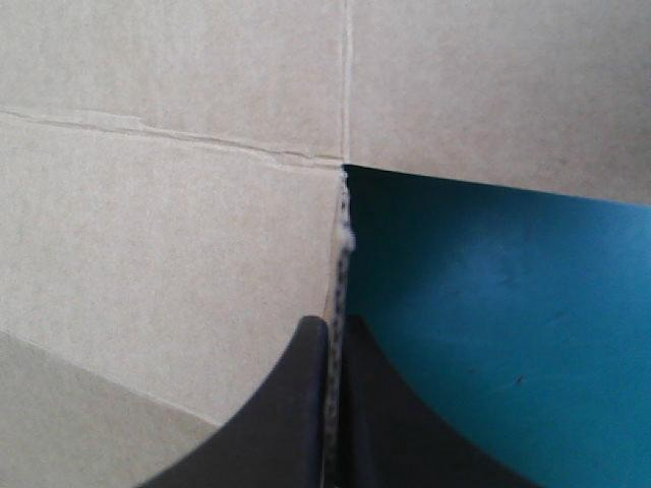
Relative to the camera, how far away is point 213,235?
0.219m

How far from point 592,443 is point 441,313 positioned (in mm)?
76

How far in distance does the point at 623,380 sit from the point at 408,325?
8.1cm

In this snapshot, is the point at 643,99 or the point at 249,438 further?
the point at 643,99

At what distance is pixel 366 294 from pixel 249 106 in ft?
0.307

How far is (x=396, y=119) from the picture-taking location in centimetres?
19.0

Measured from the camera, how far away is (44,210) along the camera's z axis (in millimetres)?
249

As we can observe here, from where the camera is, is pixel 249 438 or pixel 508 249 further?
pixel 508 249

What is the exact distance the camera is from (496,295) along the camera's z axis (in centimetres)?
19.7

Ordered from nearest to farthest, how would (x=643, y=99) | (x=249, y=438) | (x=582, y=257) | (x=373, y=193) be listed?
(x=249, y=438) < (x=643, y=99) < (x=582, y=257) < (x=373, y=193)

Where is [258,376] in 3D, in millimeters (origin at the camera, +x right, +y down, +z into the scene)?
(-28, 67, 217)

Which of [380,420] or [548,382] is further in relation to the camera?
[548,382]

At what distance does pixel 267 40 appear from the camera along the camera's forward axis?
199 millimetres

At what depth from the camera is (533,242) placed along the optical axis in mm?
186

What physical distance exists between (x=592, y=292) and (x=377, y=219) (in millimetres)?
83

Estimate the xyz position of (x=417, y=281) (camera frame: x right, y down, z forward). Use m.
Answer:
(0.038, 0.025, 0.207)

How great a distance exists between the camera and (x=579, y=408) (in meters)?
0.197

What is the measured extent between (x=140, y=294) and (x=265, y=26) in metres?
0.132

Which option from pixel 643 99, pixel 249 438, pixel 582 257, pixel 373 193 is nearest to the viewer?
pixel 249 438

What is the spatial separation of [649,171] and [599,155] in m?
0.016

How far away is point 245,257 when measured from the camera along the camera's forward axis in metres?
0.215

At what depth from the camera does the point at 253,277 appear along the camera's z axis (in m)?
0.214

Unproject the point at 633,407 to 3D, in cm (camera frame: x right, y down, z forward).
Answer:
(11.6, 7.0, 19.0)
